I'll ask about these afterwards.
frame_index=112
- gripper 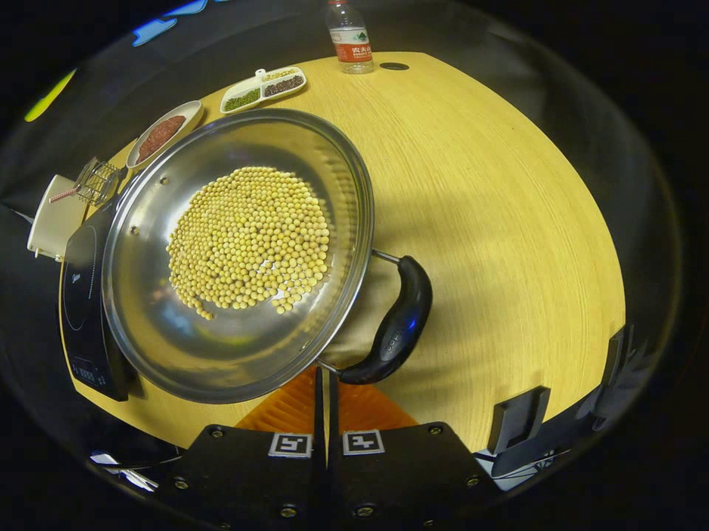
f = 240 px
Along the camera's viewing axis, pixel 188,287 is 19.2 centimeters out.
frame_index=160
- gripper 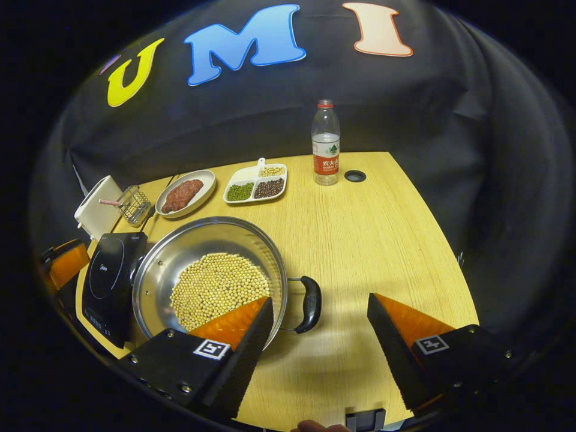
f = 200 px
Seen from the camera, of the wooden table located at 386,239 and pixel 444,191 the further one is pixel 444,191.
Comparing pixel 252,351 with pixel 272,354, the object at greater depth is pixel 272,354.
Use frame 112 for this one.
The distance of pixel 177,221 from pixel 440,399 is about 33.5 centimeters.
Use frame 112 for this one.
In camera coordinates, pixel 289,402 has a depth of 9.1 centimeters.
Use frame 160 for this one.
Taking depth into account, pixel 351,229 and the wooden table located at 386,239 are 7.0 centimeters apart.
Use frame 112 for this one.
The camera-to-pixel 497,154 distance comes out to 21.9 centimeters.
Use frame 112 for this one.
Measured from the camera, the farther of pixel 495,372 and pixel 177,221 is pixel 177,221.
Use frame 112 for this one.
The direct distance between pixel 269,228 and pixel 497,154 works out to 27.8 centimeters.
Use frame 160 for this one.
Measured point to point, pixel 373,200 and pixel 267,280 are 28.6 centimeters apart.
